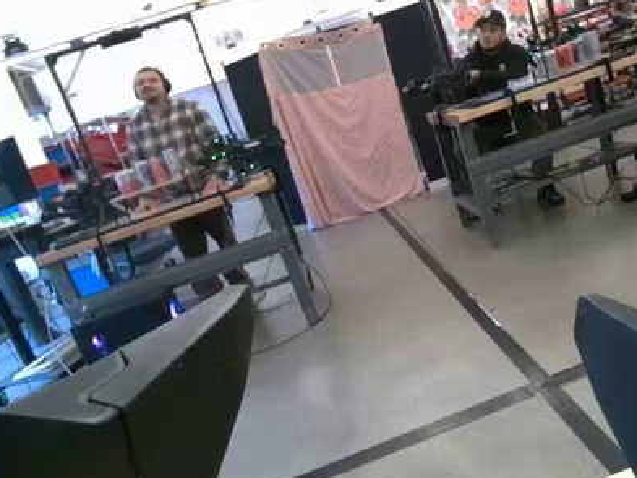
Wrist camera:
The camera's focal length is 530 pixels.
The surface at (474,345) — depth? Give it in metres. No need to be exact. Just the number. Answer: 2.2
depth check: the surface at (611,68) vs the surface at (282,106), which is farther Answer: surface at (282,106)
How far is the surface at (286,363) from the surface at (436,357)? Give it in metres. No need to be exact. Just the number. Answer: 0.8
What distance separates the surface at (282,106) from the surface at (483,420)? Give it in metres. No need to be exact. Just the number. Answer: 3.9
From the camera, how far is the surface at (290,412)? Give it in metres. No need to be exact. Just the number. Answer: 2.2
Kindly provide the distance between the surface at (290,412) and the surface at (474,345). Give it in metres. No need to be exact. Just the number. Answer: 0.8
